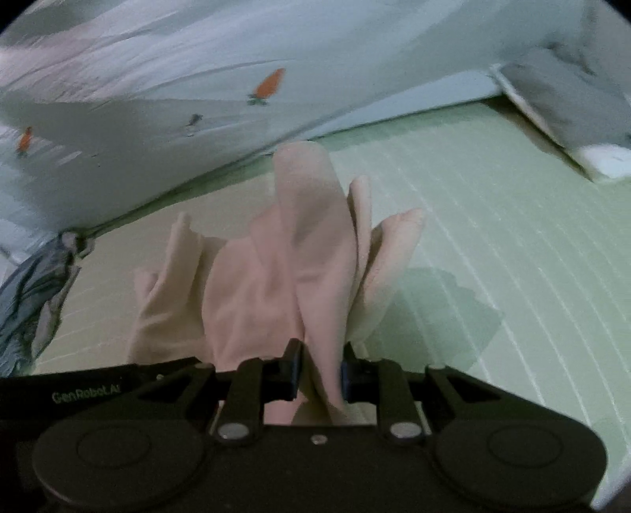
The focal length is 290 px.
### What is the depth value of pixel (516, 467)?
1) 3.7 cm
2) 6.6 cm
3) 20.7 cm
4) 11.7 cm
1)

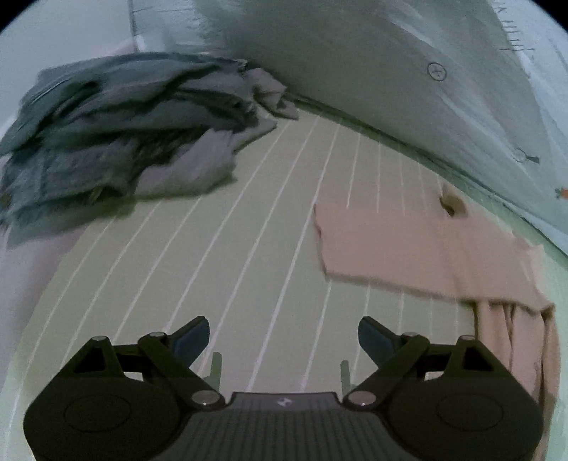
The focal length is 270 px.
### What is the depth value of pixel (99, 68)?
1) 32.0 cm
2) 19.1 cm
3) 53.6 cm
2)

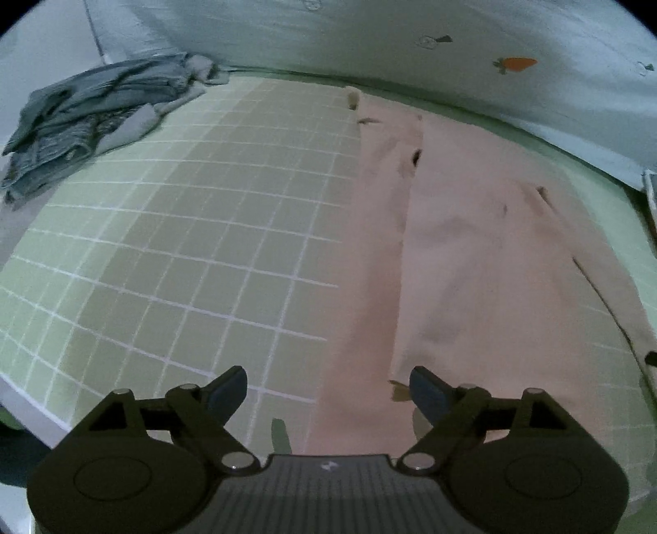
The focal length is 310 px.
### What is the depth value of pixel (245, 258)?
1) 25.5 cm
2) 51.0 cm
1)

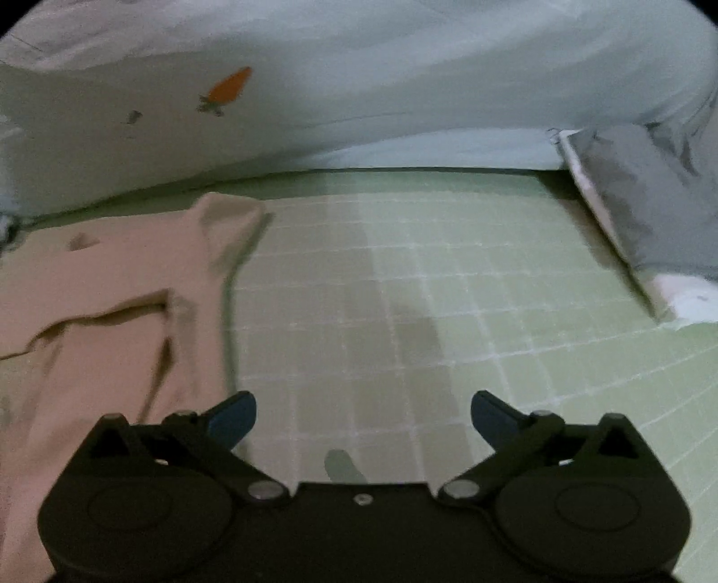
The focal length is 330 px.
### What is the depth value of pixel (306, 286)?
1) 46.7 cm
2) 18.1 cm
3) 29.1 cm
3)

